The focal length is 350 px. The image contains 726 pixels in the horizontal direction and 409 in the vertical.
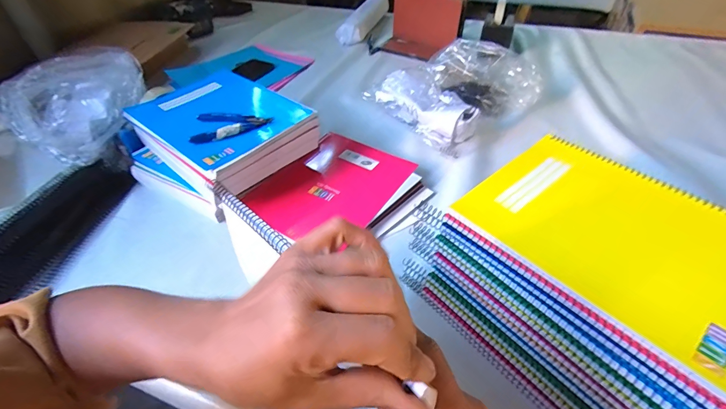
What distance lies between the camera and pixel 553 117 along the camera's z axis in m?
0.728

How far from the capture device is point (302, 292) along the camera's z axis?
15.6cm

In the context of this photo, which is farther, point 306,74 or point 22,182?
point 306,74

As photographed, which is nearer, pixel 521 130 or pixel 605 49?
pixel 521 130

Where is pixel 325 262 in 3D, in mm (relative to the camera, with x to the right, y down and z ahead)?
(-19, 29, 177)

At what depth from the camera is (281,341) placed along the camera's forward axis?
147 mm

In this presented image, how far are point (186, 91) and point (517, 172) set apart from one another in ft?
1.852

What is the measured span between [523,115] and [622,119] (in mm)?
200

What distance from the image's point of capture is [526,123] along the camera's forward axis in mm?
716

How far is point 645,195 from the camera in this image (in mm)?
369

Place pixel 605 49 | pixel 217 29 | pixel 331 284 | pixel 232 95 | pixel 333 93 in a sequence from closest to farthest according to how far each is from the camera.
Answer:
pixel 331 284
pixel 232 95
pixel 333 93
pixel 605 49
pixel 217 29

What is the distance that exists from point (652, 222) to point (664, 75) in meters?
0.711

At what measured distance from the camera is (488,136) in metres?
0.696

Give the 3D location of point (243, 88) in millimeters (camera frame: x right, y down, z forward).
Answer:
(-226, -219, 668)

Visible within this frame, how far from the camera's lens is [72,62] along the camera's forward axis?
1.955 feet

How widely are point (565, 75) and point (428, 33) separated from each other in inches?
14.29

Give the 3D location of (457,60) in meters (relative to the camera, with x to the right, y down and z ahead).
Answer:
(0.191, -0.292, 0.720)

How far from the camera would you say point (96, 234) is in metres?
0.541

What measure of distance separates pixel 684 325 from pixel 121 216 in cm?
70.4

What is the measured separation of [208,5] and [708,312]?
1.414 meters

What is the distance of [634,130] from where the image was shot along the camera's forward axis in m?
0.696

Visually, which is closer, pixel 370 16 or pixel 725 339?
pixel 725 339

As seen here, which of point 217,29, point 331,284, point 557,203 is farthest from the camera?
point 217,29
